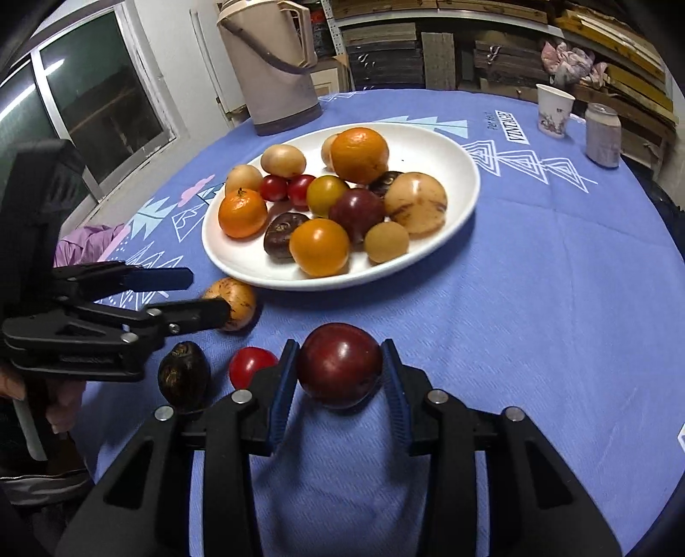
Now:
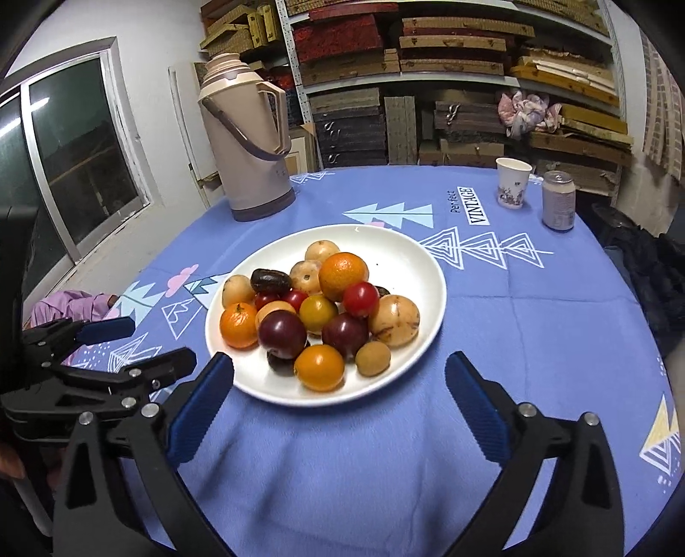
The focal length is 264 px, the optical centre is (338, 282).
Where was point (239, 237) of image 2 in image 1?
[259, 146]
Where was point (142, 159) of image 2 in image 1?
[167, 96]
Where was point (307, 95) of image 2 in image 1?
[339, 28]
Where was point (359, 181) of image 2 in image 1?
[390, 99]
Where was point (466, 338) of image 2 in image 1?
[503, 237]
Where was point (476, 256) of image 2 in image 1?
[515, 167]
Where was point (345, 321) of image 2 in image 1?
[355, 197]
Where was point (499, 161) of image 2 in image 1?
[540, 86]
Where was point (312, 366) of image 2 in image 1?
[310, 242]
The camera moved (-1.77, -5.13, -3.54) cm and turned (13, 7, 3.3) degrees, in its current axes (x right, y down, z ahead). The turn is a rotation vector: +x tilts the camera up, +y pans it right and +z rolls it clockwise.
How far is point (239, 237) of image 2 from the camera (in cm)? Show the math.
Match in image 1: (259, 146)
Lens distortion: too large to triangulate
Depth ≈ 48.8 cm
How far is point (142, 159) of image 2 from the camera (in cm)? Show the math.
Match in image 1: (167, 96)
Lens distortion: too large to triangulate
Depth ≈ 103.4 cm
